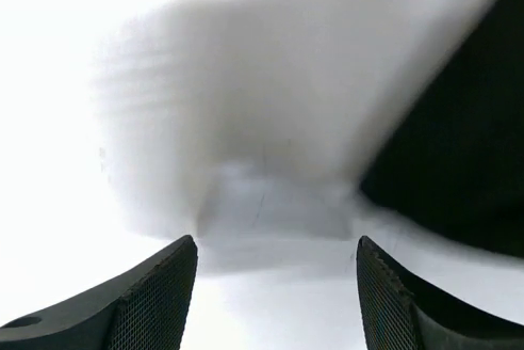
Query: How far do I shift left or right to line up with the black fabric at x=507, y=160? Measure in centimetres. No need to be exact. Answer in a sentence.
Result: To line the gripper up with the black fabric at x=507, y=160, it needs to move 8 cm right.
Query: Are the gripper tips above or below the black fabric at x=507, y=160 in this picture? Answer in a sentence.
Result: In the picture, the gripper tips are below the black fabric at x=507, y=160.
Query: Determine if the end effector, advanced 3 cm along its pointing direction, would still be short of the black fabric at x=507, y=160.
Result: no
